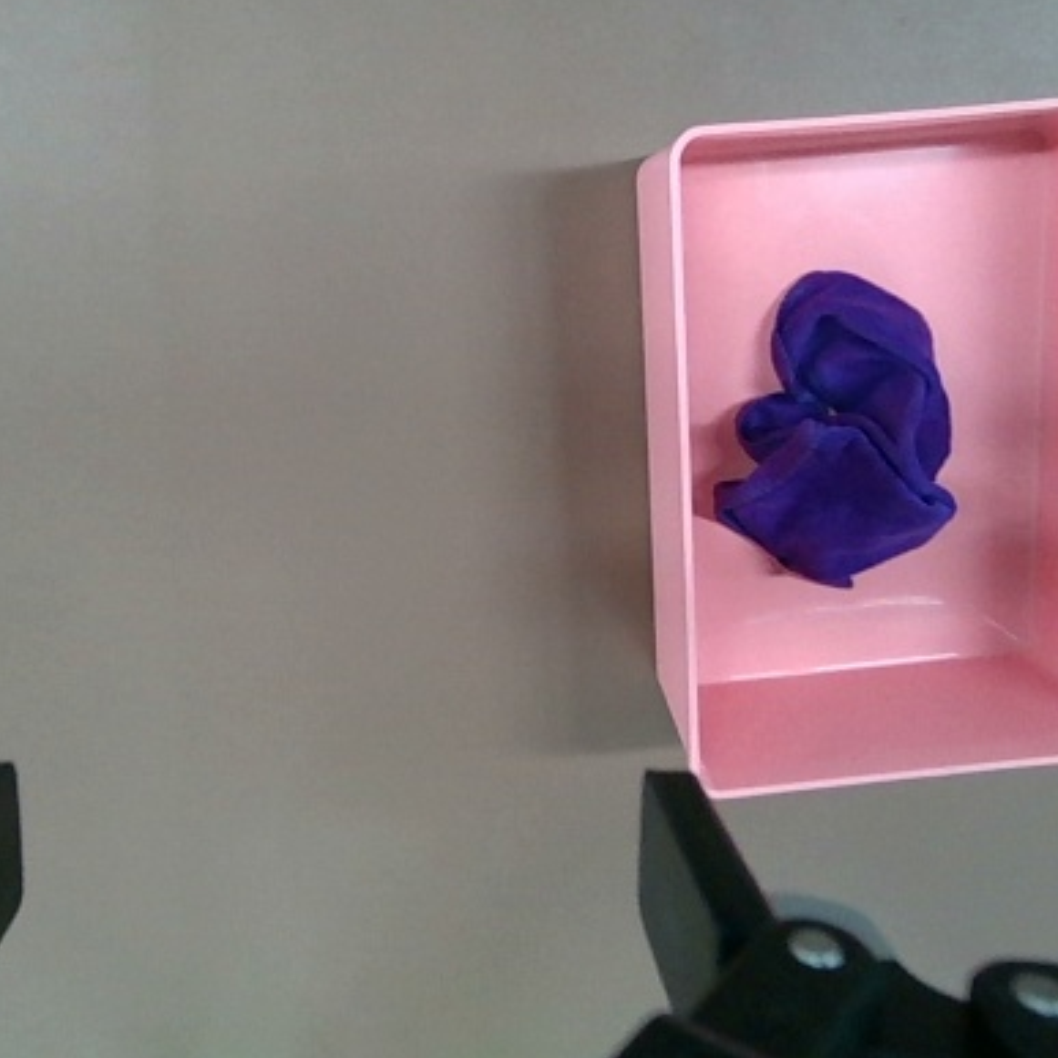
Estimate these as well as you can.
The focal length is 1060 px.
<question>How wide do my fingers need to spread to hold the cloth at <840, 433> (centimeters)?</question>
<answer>Around 10.0cm across.</answer>
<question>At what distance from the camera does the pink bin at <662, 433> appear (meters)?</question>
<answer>0.528m from the camera.</answer>
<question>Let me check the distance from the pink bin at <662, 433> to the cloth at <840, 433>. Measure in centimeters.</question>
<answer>Best guess: 8.6cm.</answer>
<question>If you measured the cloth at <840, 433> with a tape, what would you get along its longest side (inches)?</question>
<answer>That's around 6.0in.</answer>
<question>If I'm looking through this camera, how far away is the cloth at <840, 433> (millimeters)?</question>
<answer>Depth: 520mm.</answer>
